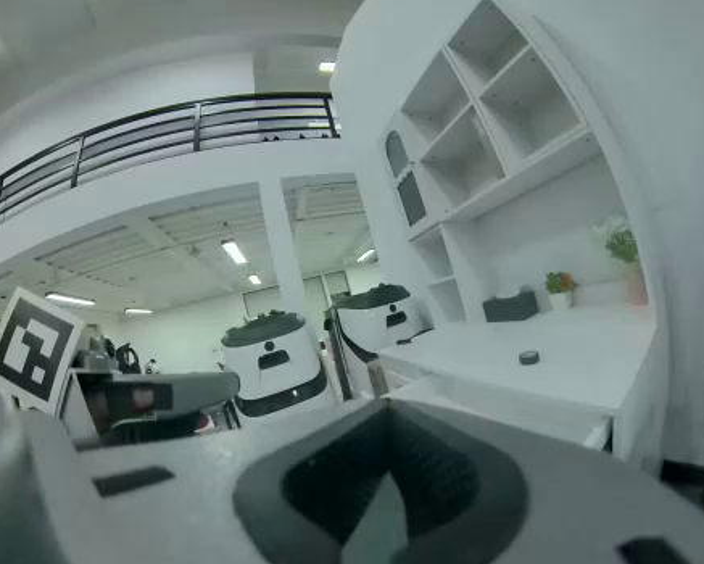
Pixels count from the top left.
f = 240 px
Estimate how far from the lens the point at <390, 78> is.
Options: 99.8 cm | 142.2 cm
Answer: 142.2 cm
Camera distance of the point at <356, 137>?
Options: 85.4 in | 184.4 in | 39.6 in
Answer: 85.4 in
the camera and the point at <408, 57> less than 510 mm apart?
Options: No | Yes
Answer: No
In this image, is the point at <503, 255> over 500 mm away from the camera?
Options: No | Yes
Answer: Yes
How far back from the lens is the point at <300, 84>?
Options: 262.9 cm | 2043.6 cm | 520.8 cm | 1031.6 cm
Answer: 262.9 cm
